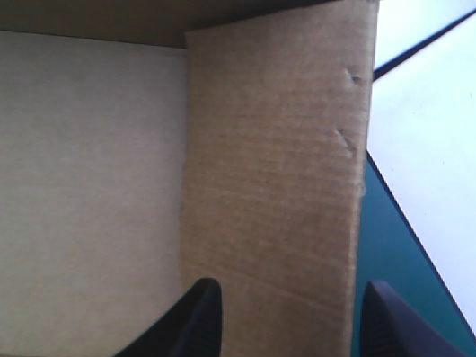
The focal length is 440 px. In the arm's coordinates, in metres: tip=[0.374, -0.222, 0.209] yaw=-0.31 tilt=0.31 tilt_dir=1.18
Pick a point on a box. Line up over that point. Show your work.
Box: at (164, 165)
Spot straight below the gripper: (281, 238)
Offset right in the image ≈ -0.065 m
Offset up in the image ≈ 0.040 m
Image right, in the arm's axes = (cos(yaw), sin(yaw)) = (cos(-0.31), sin(-0.31)) = (0.952, -0.305)
Image up, in the arm's axes = (-sin(yaw), cos(yaw)) = (0.305, 0.952)
Move = offset right × image right + offset up × image up = -0.065 × (0.952, -0.305) + 0.040 × (0.305, 0.952) = (-0.050, 0.058) m
Goal = tip + move = (0.374, -0.222) + (-0.050, 0.058) = (0.324, -0.164) m
Length of the move = √((-0.050)² + 0.058²) = 0.077 m
Lined up before moving (within 0.02 m)? 0.077 ≥ 0.02, so no
